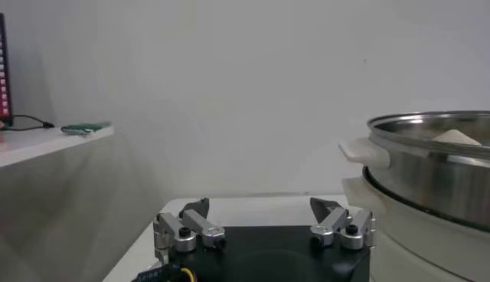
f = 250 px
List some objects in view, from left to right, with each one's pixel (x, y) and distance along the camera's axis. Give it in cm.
metal steamer pot: [400, 156], 26.5 cm
white electric cooker: [426, 184], 24.2 cm

